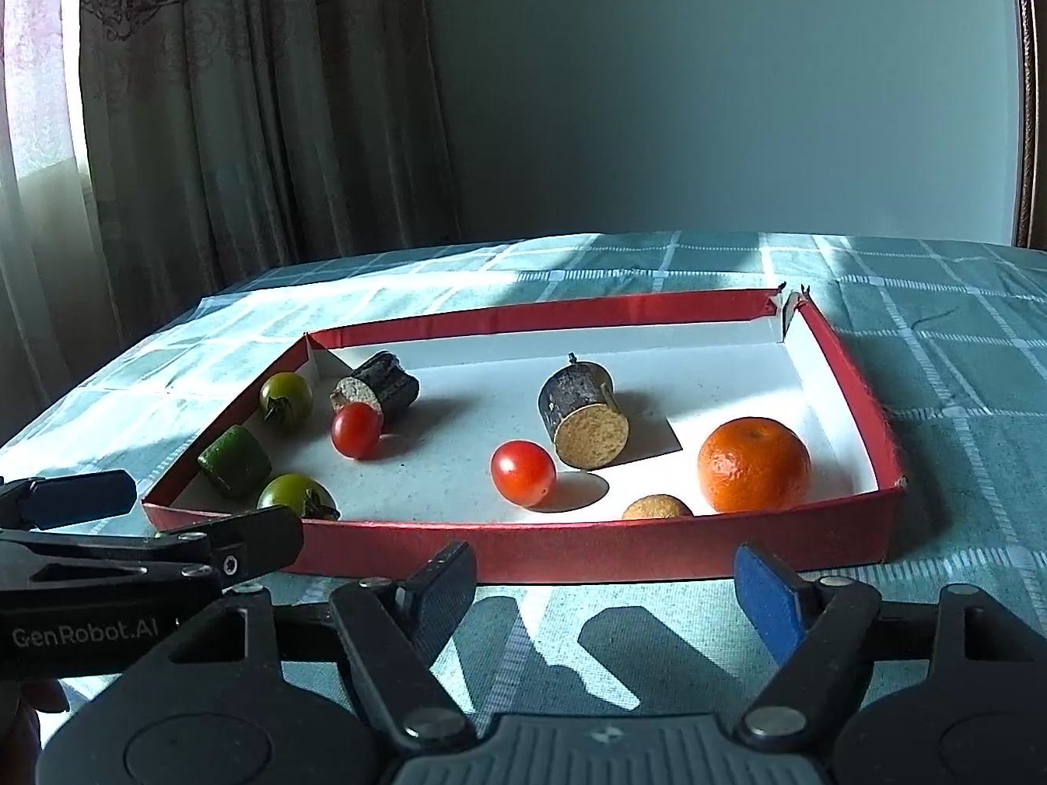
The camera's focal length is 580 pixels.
Query: When the red tomato at (523, 471) is pulled away from the green tomato at (299, 492), which side of the red tomato at (523, 471) goes last, left or right?
Result: left
Query: For a vector drawn from the green tomato at (299, 492) to the red tomato at (523, 471) in image coordinates, does its horizontal component point right or left?
Result: right
Query: If only the left half of the picture were blacked out, would the box at (691, 359) be mostly blacked out too?
Result: no
